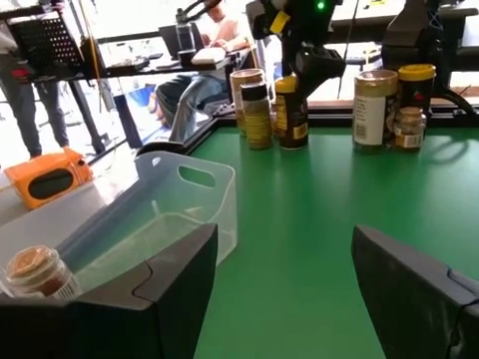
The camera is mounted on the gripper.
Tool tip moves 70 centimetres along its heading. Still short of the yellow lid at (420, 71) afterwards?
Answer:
No
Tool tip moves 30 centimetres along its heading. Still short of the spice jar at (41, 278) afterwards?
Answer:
No
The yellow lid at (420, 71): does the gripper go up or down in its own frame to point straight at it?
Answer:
up
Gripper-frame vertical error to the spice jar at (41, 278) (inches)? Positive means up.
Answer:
-4.2
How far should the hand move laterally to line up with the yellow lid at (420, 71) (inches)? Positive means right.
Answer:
8.5
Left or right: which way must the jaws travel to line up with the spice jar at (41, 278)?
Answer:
left
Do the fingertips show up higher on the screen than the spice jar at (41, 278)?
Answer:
Yes
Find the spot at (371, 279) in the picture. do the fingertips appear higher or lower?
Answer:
Higher
